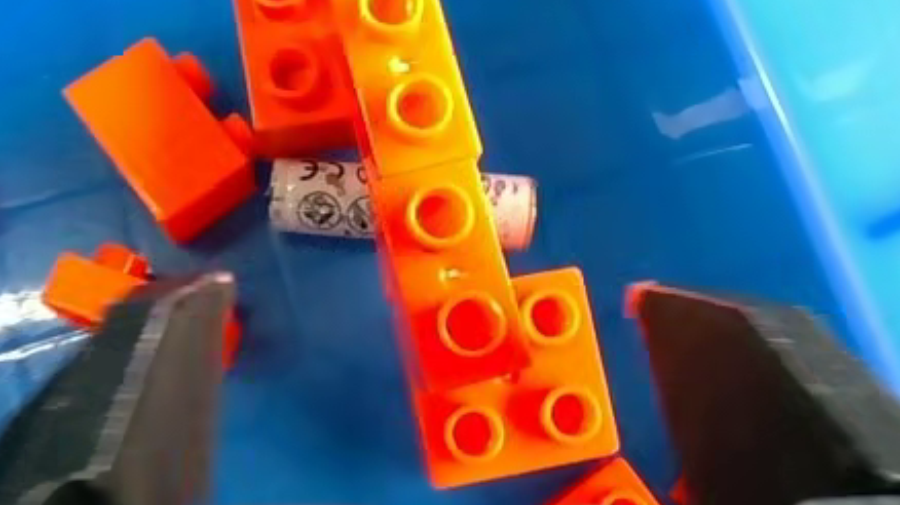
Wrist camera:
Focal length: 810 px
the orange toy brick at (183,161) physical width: 18 millimetres
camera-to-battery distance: 139 millimetres
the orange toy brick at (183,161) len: 33 millimetres
